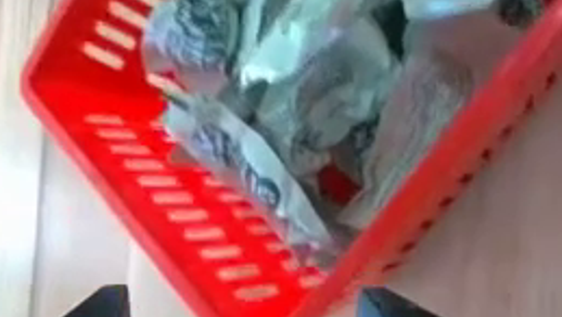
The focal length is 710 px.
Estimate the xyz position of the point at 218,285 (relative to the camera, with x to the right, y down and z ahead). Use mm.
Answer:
(-14, 29, 157)

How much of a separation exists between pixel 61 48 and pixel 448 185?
109 millimetres

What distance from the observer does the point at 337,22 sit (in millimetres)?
141

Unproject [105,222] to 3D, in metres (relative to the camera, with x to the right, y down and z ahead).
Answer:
(-0.063, 0.023, 0.244)

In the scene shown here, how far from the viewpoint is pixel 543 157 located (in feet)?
0.578

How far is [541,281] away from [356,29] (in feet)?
0.238

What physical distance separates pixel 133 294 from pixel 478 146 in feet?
0.436

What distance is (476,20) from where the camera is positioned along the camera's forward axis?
16.5 centimetres

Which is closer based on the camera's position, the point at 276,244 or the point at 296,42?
the point at 296,42

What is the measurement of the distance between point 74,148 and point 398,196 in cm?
8.6

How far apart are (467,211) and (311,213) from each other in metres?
0.045

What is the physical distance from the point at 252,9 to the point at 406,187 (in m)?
0.073

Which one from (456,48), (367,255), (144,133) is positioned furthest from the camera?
(144,133)

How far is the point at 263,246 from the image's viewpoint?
0.183 m

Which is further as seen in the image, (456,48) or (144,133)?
(144,133)

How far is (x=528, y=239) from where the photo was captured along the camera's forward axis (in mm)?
175

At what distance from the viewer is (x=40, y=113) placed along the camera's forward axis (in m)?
0.185

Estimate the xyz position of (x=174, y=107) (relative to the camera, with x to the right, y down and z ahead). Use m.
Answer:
(-0.027, -0.013, 0.178)

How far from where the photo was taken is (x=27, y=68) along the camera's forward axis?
7.53 inches

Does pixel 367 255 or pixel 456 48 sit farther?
pixel 456 48

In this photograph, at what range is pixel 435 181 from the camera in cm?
13.3

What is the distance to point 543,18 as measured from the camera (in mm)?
125

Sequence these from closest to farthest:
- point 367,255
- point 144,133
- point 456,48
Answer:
point 367,255 → point 456,48 → point 144,133
